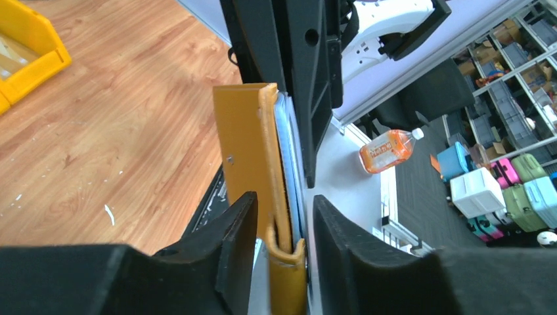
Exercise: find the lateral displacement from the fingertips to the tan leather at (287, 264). Right by 3 millimetres
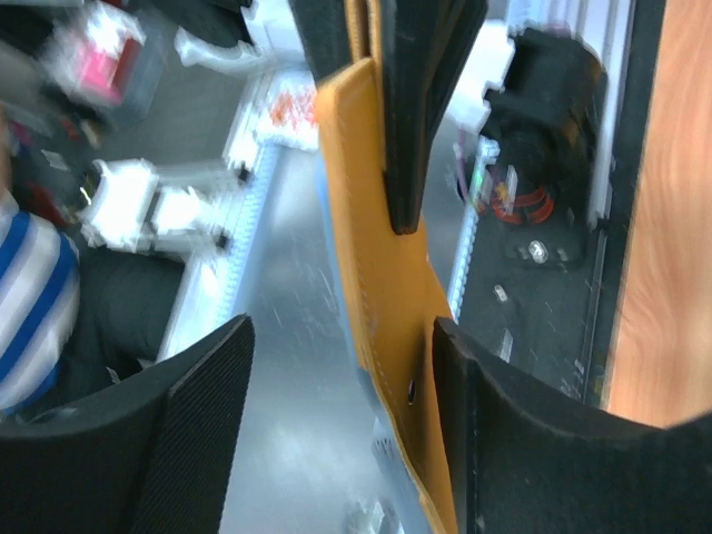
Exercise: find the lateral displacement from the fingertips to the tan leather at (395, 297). Right by 15 millimetres
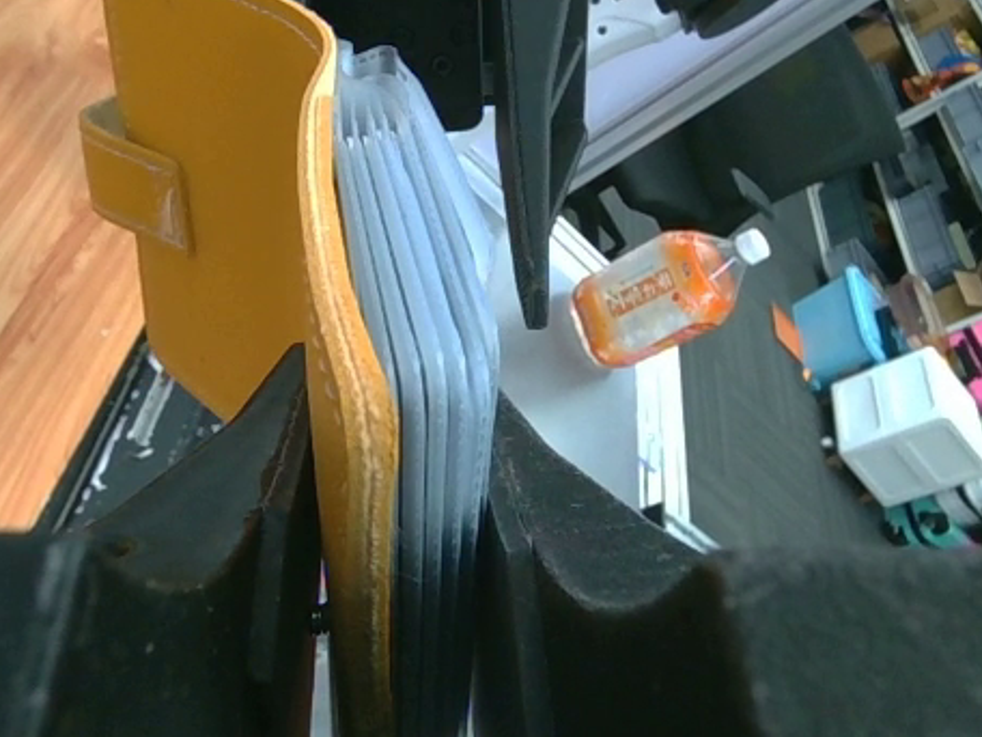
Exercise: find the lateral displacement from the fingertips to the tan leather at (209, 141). Left by 34 millimetres
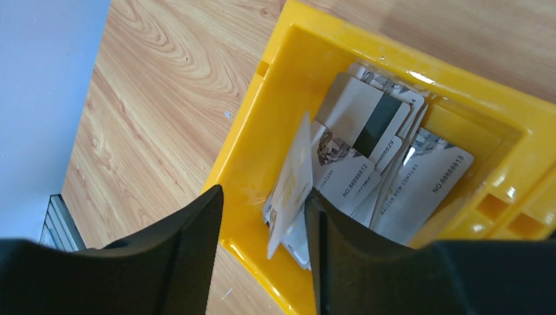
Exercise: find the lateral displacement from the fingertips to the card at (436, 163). Right by 98 millimetres
